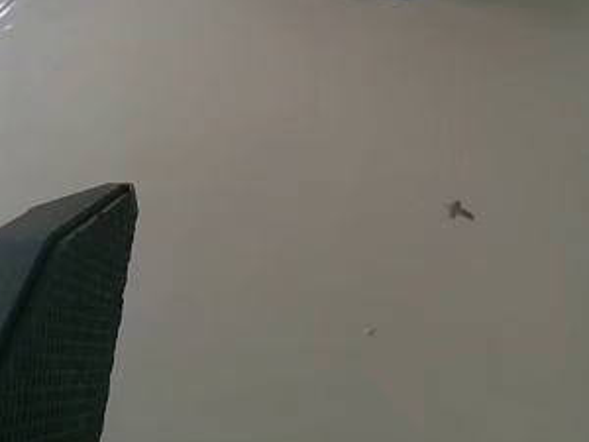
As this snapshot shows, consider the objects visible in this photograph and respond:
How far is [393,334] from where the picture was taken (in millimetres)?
182

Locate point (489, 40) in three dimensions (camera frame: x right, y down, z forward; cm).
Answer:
(6.9, -6.4, 27.0)

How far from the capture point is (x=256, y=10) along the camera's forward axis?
0.955 ft

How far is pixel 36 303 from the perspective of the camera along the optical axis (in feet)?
0.232

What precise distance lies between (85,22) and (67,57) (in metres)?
0.023

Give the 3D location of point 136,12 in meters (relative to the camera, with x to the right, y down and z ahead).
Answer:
(-0.061, -0.080, 0.293)

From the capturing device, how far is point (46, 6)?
0.298m

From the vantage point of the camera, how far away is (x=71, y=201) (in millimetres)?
94

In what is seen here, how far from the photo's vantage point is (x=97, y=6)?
0.976 feet

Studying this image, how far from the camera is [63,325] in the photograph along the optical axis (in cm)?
7.7

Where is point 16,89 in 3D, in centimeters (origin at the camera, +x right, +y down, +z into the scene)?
(-9.5, -4.5, 26.3)

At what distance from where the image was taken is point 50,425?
0.073 m

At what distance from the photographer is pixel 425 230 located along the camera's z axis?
0.682ft
